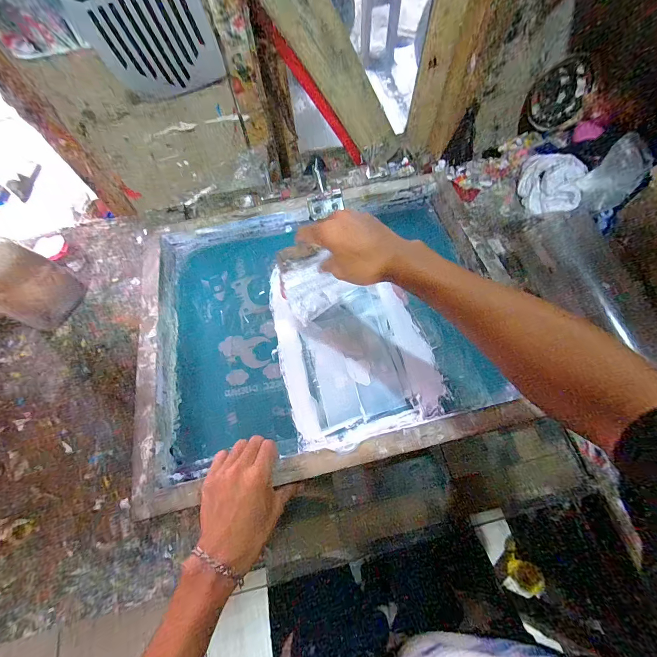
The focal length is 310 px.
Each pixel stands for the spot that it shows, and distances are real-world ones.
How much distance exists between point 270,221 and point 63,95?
35.0 centimetres

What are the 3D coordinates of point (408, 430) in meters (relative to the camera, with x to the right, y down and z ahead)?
(0.098, 0.124, 0.378)

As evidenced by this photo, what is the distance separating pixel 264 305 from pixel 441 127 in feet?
1.952

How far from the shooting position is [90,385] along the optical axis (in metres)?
0.500

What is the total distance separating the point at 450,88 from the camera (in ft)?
2.123

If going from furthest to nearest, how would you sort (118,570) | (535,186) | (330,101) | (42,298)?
(330,101) → (535,186) → (42,298) → (118,570)

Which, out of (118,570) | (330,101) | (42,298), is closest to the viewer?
(118,570)

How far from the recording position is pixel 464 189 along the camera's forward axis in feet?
1.976

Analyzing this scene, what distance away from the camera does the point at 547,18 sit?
0.537 metres

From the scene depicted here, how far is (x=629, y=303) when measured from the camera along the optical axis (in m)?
0.506

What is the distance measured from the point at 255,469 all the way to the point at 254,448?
29 mm

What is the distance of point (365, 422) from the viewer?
1.385 ft

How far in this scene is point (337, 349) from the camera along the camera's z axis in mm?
470

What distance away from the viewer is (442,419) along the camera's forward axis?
0.383m

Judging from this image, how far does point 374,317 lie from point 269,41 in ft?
1.633

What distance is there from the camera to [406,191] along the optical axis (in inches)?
22.52

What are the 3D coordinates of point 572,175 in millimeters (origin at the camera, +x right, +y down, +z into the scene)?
(417, -261, 533)

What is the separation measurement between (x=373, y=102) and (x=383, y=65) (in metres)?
1.272

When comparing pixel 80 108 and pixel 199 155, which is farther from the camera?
pixel 199 155

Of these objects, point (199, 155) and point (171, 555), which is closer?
point (171, 555)

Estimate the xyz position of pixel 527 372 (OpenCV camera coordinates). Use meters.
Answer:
(0.180, 0.040, 0.283)

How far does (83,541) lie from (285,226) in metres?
0.554
